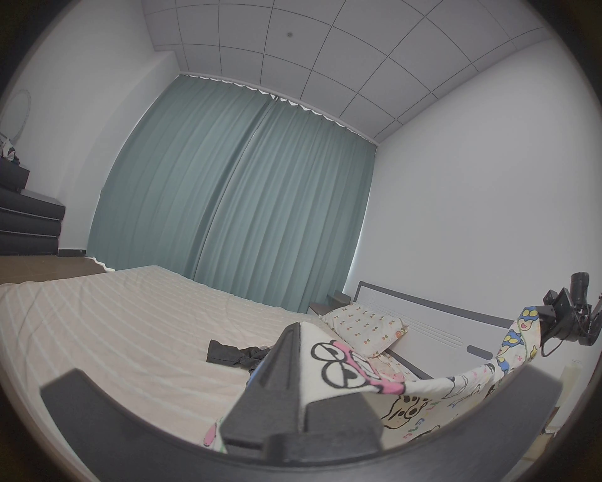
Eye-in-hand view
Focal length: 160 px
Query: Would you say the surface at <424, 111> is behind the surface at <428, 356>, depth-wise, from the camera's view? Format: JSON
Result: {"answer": true}
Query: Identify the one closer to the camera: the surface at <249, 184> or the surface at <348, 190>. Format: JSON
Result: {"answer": "surface at <249, 184>"}
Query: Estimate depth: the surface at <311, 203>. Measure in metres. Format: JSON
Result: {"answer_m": 1.83}
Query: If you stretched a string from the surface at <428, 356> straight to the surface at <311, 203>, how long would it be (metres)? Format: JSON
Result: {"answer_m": 1.72}
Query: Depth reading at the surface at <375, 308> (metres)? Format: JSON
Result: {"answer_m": 1.28}
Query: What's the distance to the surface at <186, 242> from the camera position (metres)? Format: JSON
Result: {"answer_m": 1.46}
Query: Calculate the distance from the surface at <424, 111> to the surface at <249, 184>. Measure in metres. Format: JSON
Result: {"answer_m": 2.26}
